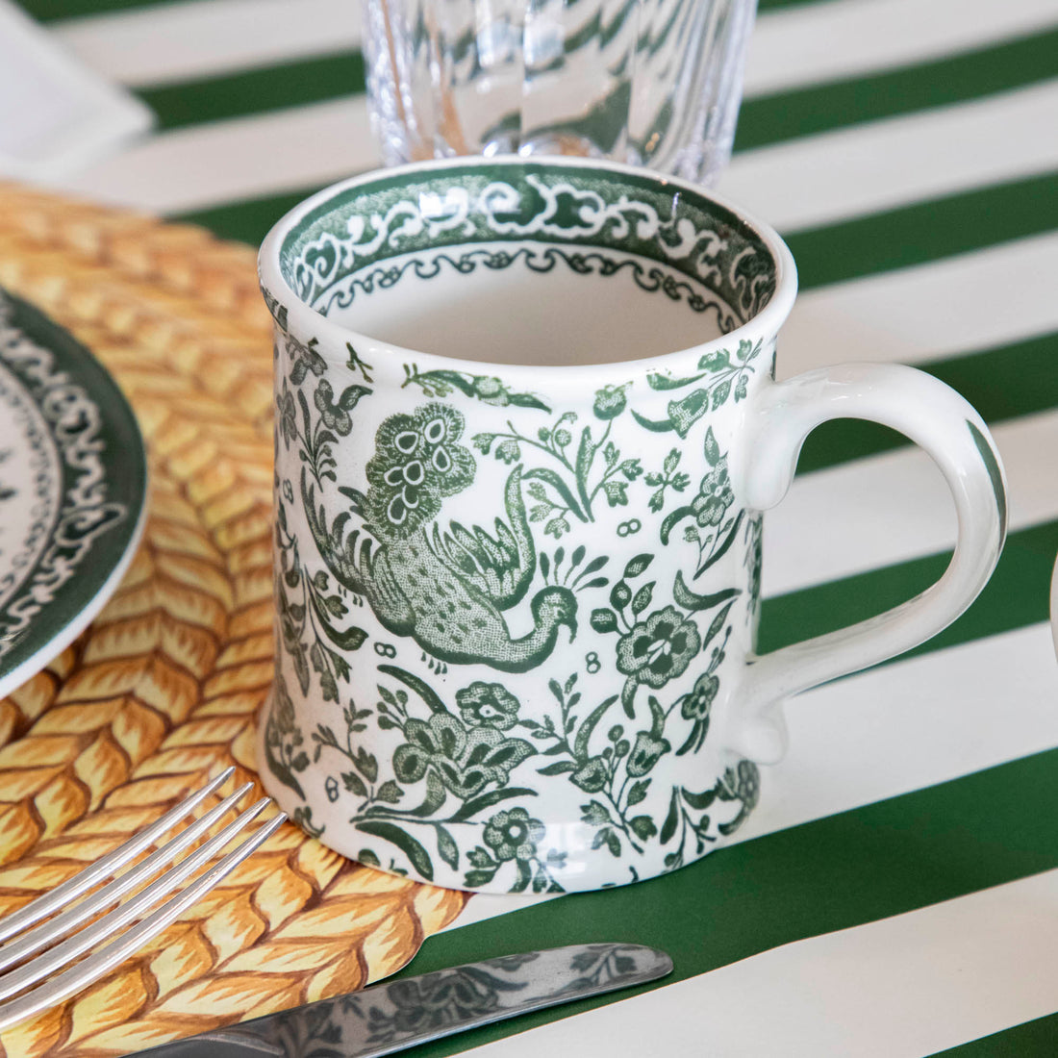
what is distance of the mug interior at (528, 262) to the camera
0.361 meters.
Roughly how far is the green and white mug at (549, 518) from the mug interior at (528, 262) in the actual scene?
0.067 meters.
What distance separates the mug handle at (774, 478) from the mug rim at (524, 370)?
0.047 meters.
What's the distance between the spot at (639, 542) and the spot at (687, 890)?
0.065 meters.
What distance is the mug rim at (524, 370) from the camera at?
0.300 meters.
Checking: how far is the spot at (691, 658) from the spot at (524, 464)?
0.046 meters.
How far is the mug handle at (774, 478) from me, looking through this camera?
0.323 meters.
